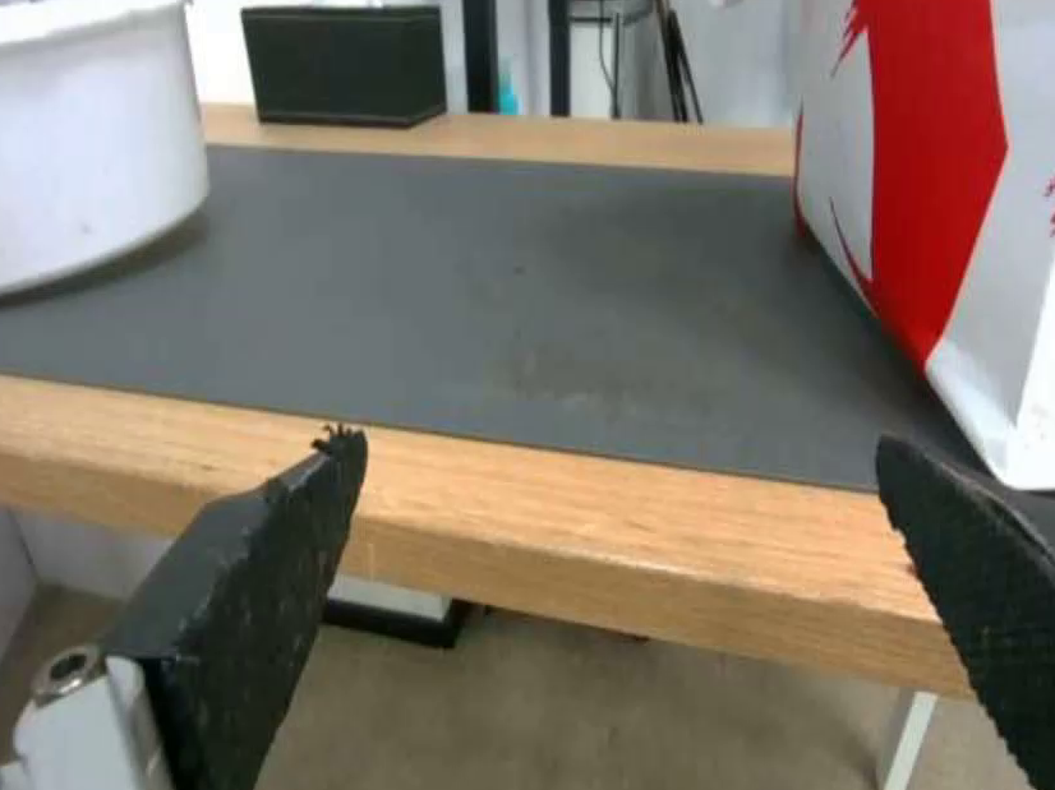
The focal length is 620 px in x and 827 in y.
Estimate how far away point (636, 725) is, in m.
1.11
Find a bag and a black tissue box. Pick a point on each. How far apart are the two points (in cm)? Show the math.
Bag: at (994, 137), depth ≈ 20.8 cm
Black tissue box: at (359, 67), depth ≈ 72.5 cm
Offset in the image plane ≈ 47.0 cm
Depth offset = 72.5 − 20.8 = 51.7 cm
Straight-line distance = √(offset in the image plane² + depth offset²) = √(47.0² + 51.7²) = 69.9 cm
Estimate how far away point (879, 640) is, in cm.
20.9
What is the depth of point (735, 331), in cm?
33.3
